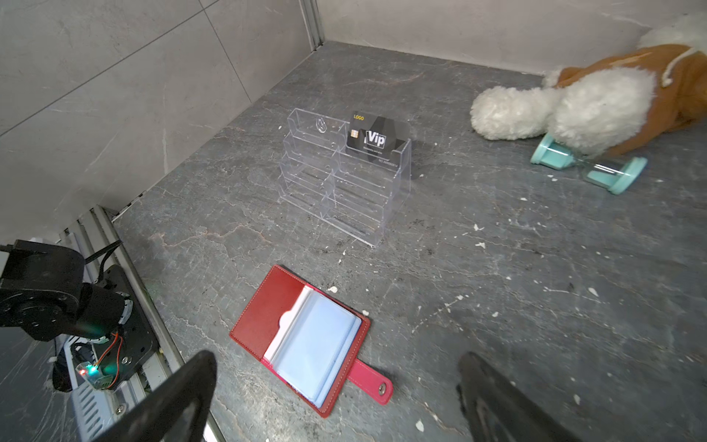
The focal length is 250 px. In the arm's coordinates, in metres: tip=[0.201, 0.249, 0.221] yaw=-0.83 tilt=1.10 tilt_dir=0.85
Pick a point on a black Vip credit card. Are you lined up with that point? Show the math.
Black Vip credit card: at (379, 135)
Where the gripper would land if it went straight down: (377, 392)
Gap right in the image ≈ 0.036 m
Gap up in the image ≈ 0.257 m
Image right, in the arm's axes = (cos(yaw), sin(yaw)) = (cos(-0.83), sin(-0.83)) = (0.675, -0.738)
Image up, in the arm's axes = (-sin(yaw), cos(yaw)) = (0.738, 0.675)
Move = gap right × image right + gap up × image up = 0.036 × (0.675, -0.738) + 0.257 × (0.738, 0.675) = (0.214, 0.147) m
Goal = tip + move = (0.201, 0.249) + (0.214, 0.147) = (0.415, 0.396) m
Distance to move = √(0.214² + 0.147²) = 0.260 m
Lined up (within 0.02 m)? 0.260 ≥ 0.02, so no
